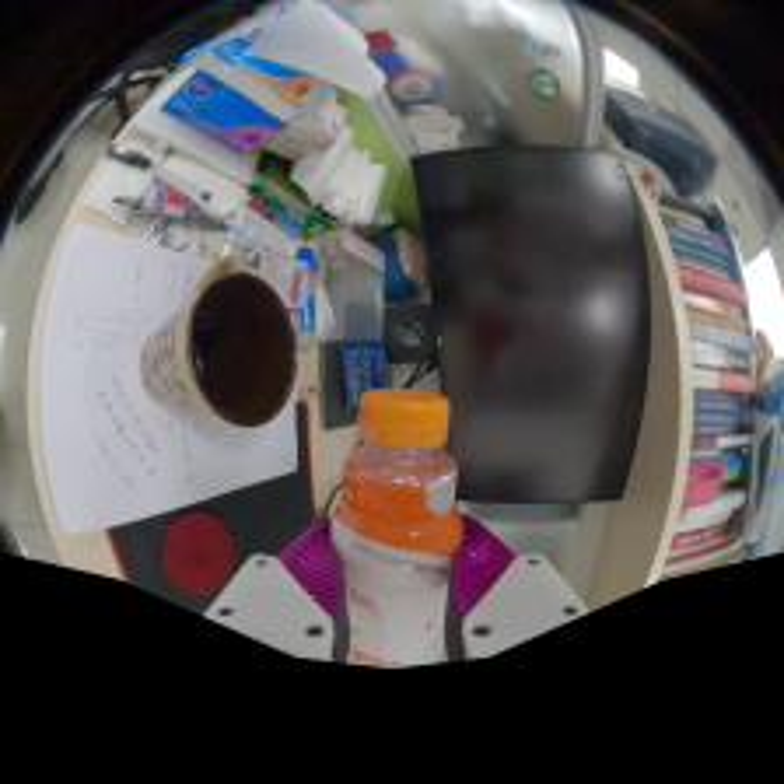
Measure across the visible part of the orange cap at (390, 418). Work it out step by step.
Real span ≈ 3.0 cm
Edges: (358, 418), (446, 418)
Apparent span = 446 - 358 = 88 px
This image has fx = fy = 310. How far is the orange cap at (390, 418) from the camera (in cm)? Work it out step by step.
Depth = focal length × real span / apparent span = 310 × 3.0 / 88 = 10.6 cm
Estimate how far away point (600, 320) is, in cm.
33.5
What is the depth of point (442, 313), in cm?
41.4
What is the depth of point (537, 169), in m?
0.29
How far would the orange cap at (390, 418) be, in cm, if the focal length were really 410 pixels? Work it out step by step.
Depth = focal length × real span / apparent span = 410 × 3.0 / 88 = 14.0 cm
